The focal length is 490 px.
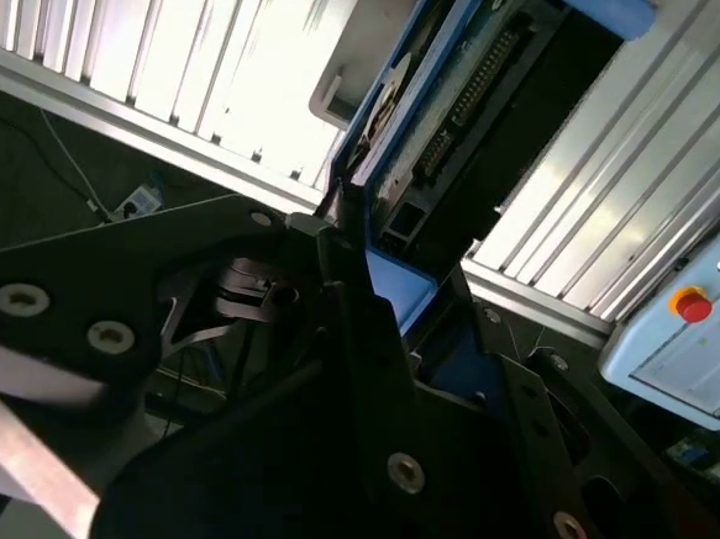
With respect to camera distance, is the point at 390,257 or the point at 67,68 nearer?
the point at 390,257

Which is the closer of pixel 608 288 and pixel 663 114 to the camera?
pixel 663 114

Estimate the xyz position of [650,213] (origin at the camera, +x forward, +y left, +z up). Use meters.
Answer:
(0.494, -0.295, 0.057)

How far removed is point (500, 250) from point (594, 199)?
0.104 meters

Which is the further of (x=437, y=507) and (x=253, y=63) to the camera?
(x=253, y=63)

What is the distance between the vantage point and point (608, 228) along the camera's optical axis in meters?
0.503

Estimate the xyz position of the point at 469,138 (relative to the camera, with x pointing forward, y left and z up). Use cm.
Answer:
(11.3, -2.5, 3.0)

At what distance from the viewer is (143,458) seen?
5.9 centimetres

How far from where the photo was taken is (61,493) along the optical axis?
6.0 cm

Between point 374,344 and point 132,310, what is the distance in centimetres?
3.9

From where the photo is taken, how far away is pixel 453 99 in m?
0.116

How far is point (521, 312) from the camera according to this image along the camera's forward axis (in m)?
0.554

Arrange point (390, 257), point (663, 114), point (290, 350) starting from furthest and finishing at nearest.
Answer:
point (663, 114)
point (390, 257)
point (290, 350)

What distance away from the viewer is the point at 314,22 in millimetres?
403

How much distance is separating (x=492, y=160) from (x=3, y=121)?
1.543 metres

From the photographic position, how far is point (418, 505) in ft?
0.199

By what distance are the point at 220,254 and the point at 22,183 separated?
156.7 cm

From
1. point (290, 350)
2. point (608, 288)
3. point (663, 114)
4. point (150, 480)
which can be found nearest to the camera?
point (150, 480)

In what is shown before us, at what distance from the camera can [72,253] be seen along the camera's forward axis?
0.076 meters

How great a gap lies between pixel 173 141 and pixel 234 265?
400 millimetres

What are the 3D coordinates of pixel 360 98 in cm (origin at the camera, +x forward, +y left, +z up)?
(42.4, 0.0, 14.9)

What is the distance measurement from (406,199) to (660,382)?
0.578 metres

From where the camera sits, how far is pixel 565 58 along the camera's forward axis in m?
0.101
